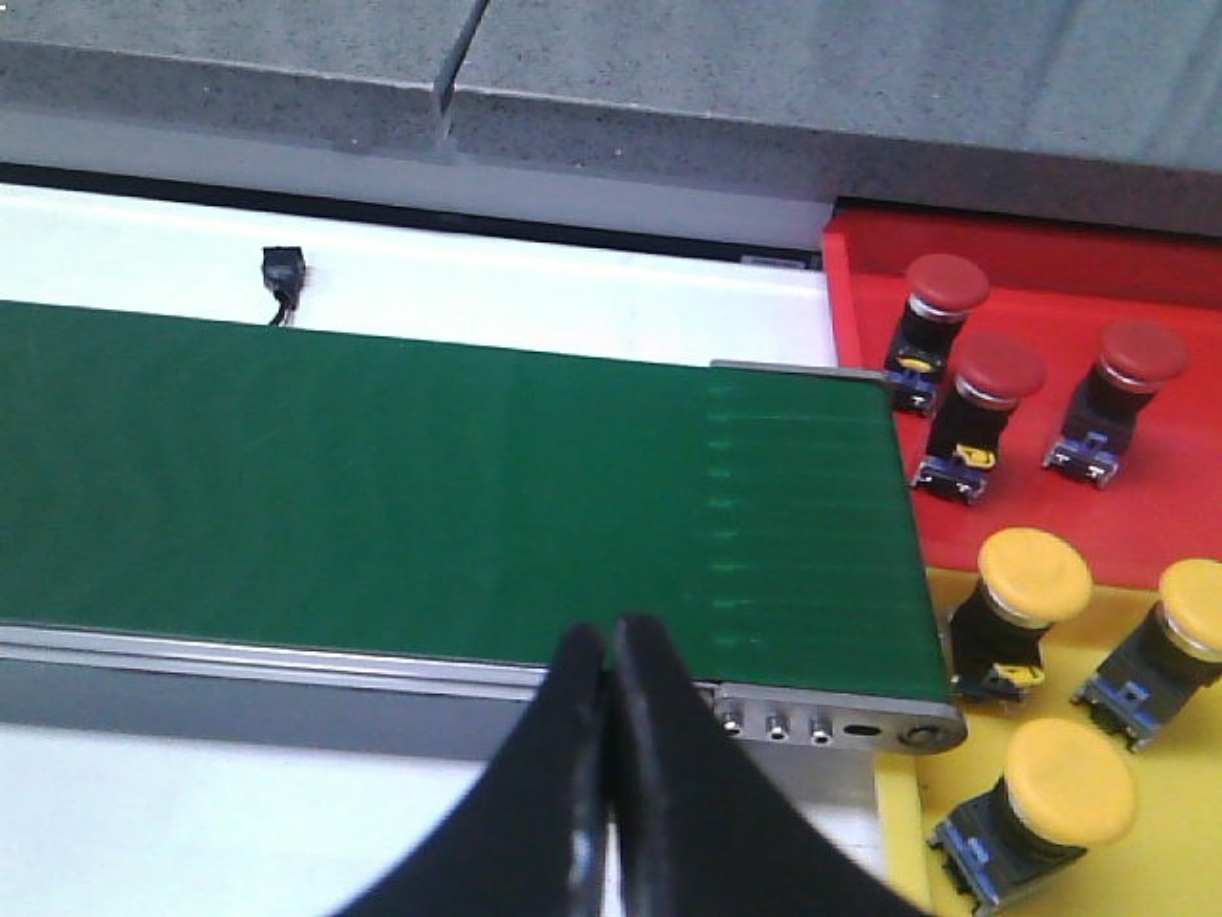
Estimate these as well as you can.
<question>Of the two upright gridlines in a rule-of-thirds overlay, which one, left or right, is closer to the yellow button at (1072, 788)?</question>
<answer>right</answer>
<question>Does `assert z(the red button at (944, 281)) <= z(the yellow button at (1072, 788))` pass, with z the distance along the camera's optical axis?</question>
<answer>no</answer>
